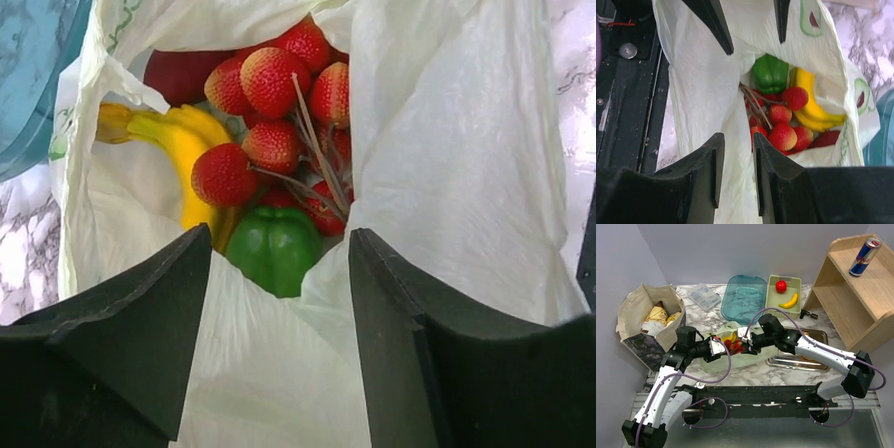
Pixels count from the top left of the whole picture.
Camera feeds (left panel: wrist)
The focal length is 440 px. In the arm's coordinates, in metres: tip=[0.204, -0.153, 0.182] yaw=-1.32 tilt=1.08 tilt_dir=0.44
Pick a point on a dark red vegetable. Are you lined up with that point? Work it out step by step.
Dark red vegetable: at (177, 75)
Spot straight below the gripper: (335, 245)
Offset right in the picture ≈ -0.124 m
Offset up in the picture ≈ 0.122 m
Picture right, in the arm's axes = (cos(yaw), sin(yaw)) = (cos(-1.32), sin(-1.32)) = (0.248, -0.969)
Picture up, in the arm's axes = (-sin(yaw), cos(yaw)) = (0.969, 0.248)
Move = offset right * picture right + offset up * picture up = -0.124 * (0.248, -0.969) + 0.122 * (0.969, 0.248) = (0.087, 0.150) m
Target = tip + move = (0.204, -0.153) + (0.087, 0.150) = (0.291, -0.003) m
Distance to move = sqrt(0.087^2 + 0.150^2) = 0.173 m
Lined up (within 0.02 m)? 0.173 >= 0.02, so no
